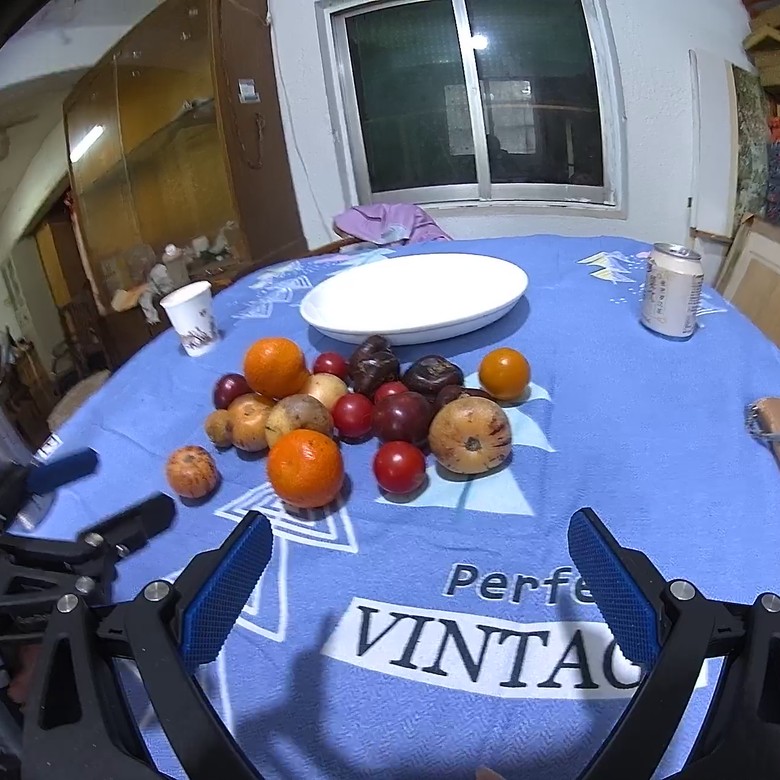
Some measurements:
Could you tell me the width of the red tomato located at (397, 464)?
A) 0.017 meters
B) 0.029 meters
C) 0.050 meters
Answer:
B
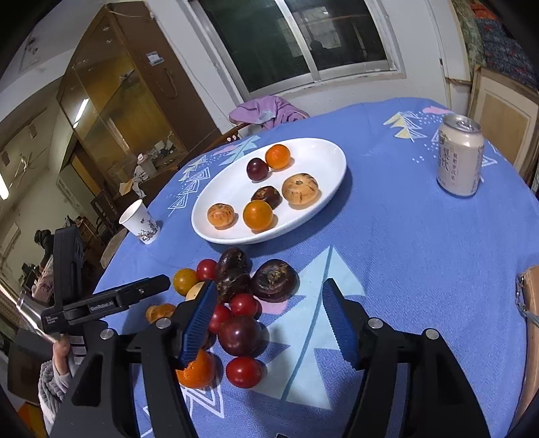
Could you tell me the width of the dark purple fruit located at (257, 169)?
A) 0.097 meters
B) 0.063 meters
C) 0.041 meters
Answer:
C
